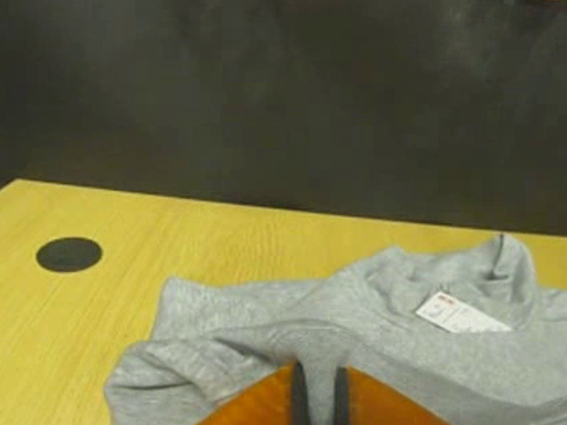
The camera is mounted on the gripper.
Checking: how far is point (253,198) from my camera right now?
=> 428 mm
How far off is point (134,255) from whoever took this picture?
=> 339 mm
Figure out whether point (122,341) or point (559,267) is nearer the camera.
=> point (122,341)
